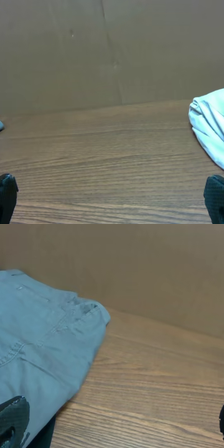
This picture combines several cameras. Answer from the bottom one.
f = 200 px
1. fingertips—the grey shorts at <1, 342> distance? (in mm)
236
